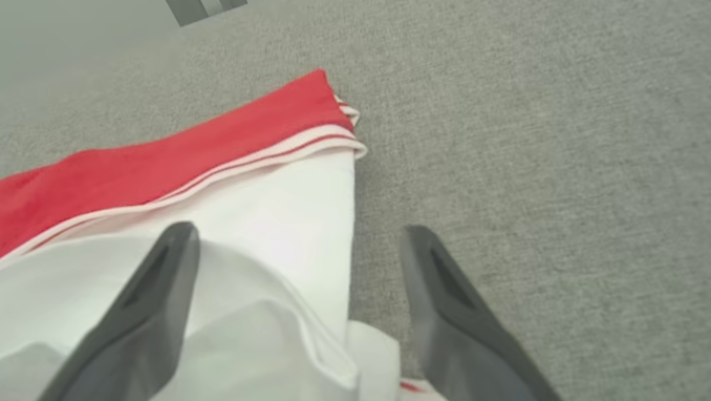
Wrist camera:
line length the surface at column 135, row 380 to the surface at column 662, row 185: 148 mm.
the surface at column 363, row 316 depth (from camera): 149 mm.
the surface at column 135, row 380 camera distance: 72 mm.
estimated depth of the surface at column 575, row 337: 134 mm.
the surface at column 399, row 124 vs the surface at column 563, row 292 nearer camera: The surface at column 563, row 292.
